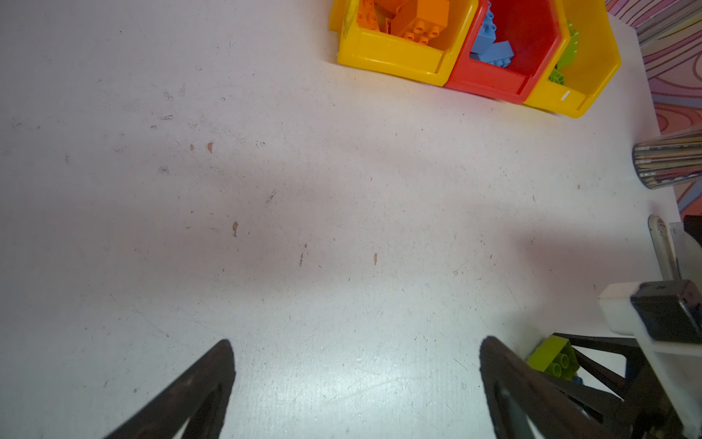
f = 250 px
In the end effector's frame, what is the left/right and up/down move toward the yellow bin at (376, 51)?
It's 2.3 cm to the right and 11.3 cm up in the gripper's frame.
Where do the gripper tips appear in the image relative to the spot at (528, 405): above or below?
In the image, the gripper tips are above the spot at (528, 405).
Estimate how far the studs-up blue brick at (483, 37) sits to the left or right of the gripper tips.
Looks like 14.0 cm to the right.
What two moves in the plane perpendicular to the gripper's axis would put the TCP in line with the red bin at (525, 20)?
In the end effector's frame, pointing the fingers straight at the red bin at (525, 20) calls for a shift of 20.7 cm to the right and 15.1 cm up.
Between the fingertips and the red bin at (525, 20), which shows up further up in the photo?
The red bin at (525, 20) is further up in the photo.
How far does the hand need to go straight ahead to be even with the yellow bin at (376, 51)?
20.4 cm in the pointing direction.
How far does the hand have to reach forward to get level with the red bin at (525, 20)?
About 29.7 cm along the axis.
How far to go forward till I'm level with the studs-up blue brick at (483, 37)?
I'd say 25.1 cm.
